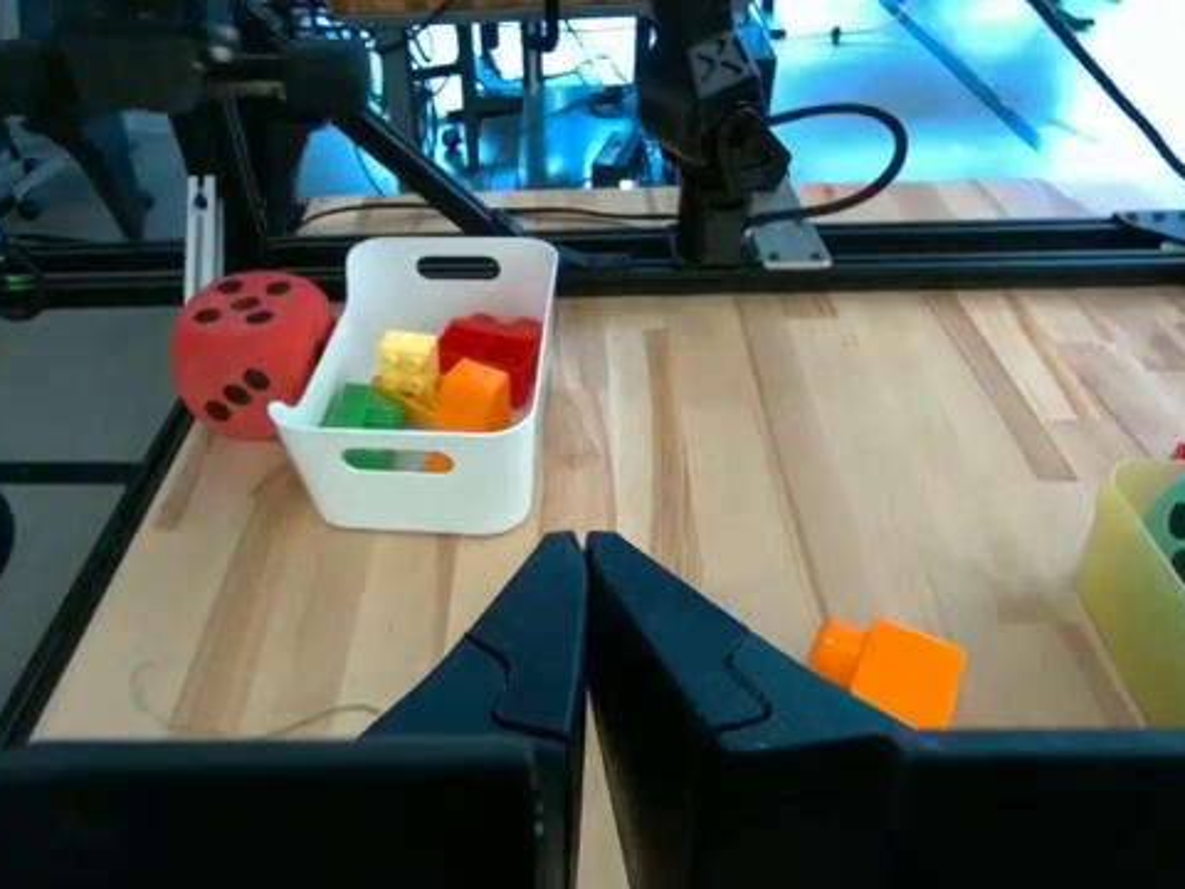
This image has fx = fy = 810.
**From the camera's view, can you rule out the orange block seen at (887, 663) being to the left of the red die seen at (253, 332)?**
yes

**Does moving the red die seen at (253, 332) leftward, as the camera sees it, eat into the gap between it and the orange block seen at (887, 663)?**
no

